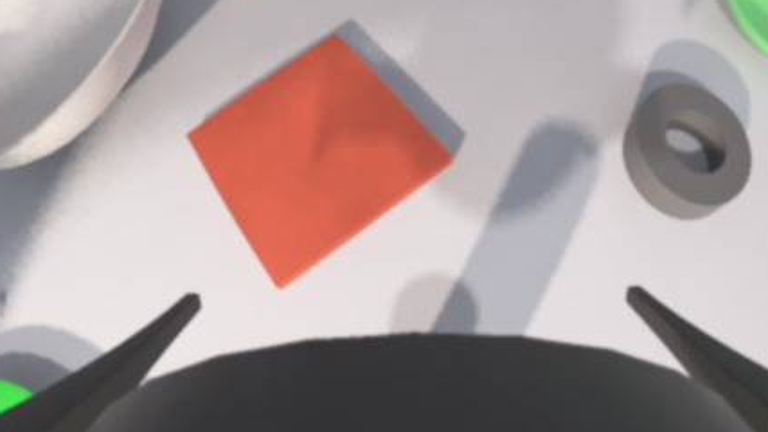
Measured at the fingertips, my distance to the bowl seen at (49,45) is 12.3 in.
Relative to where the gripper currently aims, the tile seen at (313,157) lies 1.7 in to the left and 0.8 in up.
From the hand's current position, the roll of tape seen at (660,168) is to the right.
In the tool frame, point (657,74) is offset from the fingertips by 5.0 in to the right, 2.4 in up and 4.9 in forward.
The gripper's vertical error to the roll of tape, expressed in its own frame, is 0.8 in up.
